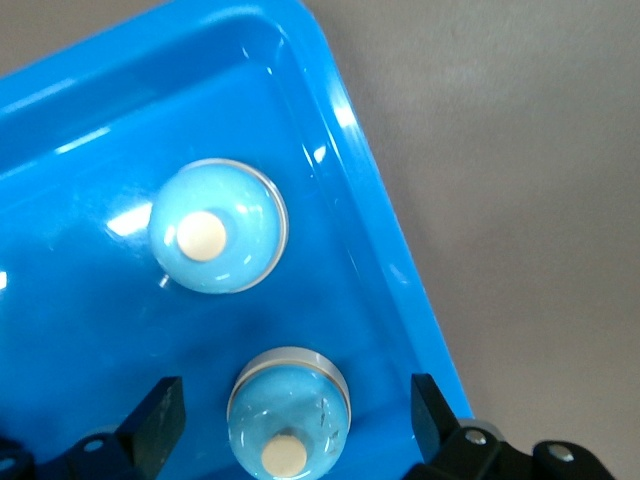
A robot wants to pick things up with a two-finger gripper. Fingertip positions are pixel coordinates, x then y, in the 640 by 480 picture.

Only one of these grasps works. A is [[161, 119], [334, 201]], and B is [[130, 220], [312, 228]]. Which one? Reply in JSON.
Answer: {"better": "B", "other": "slips"}

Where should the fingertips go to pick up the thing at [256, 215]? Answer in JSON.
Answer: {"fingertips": [[185, 137], [262, 304]]}

